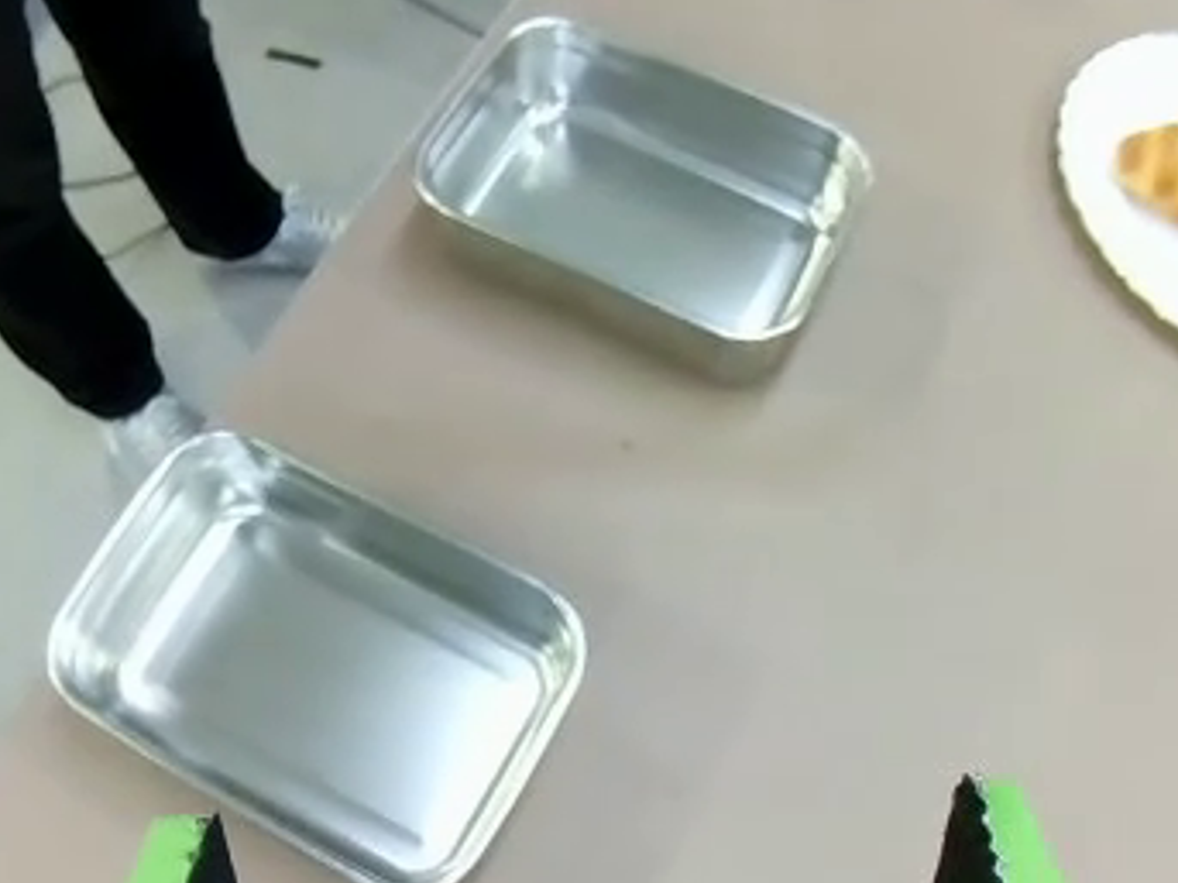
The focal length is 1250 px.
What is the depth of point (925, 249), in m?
0.57
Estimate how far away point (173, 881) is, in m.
0.12
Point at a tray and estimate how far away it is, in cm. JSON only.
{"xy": [338, 671], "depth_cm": 49.8}
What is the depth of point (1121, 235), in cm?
56.0
